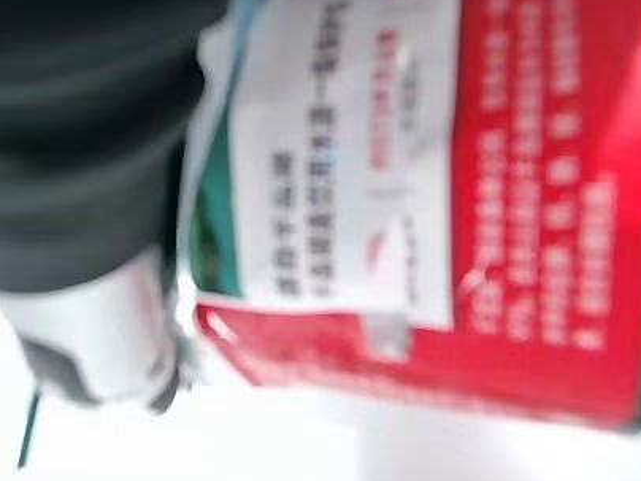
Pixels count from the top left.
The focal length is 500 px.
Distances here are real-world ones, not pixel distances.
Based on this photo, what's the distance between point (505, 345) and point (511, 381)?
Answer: Estimated: 0.7 cm.
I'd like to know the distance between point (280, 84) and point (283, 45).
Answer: 0.6 cm
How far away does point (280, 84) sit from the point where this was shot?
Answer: About 6.8 cm.
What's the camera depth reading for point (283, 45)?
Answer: Approximately 7.0 cm.
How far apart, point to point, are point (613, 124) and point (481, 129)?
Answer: Roughly 1.5 cm in a straight line.
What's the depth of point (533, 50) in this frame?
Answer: Estimated at 6.6 cm.
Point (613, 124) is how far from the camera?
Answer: Around 6.3 cm.
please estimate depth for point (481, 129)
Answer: Around 6.4 cm.
